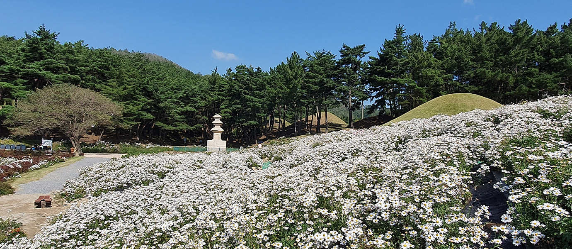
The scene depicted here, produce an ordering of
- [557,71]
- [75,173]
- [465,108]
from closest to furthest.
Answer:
[75,173]
[465,108]
[557,71]

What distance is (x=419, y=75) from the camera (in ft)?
104

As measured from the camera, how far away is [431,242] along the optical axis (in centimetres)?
305

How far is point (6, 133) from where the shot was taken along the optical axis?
100ft

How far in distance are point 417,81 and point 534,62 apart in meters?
12.7

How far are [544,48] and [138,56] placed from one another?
63660 millimetres

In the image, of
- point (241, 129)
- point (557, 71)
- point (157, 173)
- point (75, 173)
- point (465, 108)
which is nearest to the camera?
point (157, 173)

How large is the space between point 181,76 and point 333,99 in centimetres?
3207

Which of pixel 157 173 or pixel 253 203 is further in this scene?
pixel 157 173

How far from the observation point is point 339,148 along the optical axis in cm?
855

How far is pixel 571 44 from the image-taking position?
27.9 m

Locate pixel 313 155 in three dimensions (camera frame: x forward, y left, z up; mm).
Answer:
(8531, -865, -969)

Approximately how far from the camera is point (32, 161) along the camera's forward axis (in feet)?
57.9

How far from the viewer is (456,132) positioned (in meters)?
7.87

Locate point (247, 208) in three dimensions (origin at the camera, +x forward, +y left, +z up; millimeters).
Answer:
(4723, 673, -1466)

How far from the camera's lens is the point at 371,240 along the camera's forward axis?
3.31m

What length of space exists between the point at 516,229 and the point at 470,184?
2.29m

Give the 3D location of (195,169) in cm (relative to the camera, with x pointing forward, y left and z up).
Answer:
(1008, 334, -167)

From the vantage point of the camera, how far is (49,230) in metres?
5.68

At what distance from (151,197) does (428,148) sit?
6.55 metres

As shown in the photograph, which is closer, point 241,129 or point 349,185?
point 349,185

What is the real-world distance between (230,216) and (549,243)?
3926 mm
